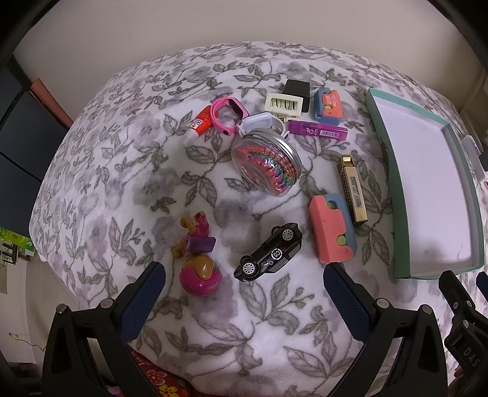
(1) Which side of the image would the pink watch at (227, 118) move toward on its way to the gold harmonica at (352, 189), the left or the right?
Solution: Right.
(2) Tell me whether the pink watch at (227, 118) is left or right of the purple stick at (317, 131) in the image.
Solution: Left.
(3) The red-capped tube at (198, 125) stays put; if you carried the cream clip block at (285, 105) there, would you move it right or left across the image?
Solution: Left.
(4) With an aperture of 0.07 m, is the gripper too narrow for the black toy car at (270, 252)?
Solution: No.
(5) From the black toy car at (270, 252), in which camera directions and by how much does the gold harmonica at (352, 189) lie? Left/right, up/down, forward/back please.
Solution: 0.094 m to the right, 0.058 m up, 0.017 m forward.
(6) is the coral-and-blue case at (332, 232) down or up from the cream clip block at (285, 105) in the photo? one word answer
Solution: Down.
